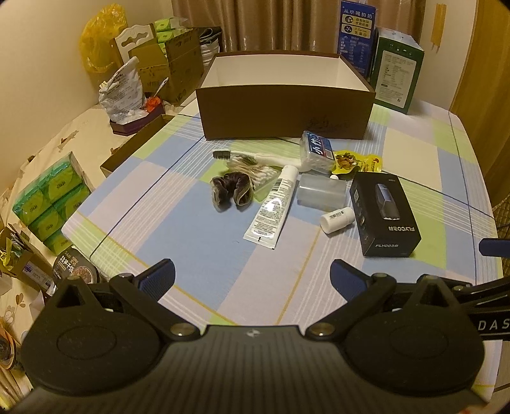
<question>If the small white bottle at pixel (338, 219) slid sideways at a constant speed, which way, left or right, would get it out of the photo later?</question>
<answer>Left.</answer>
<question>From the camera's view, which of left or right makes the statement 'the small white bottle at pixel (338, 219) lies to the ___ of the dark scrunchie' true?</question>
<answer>Right.</answer>
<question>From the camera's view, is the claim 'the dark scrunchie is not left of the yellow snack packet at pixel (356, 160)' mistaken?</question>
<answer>Yes.</answer>
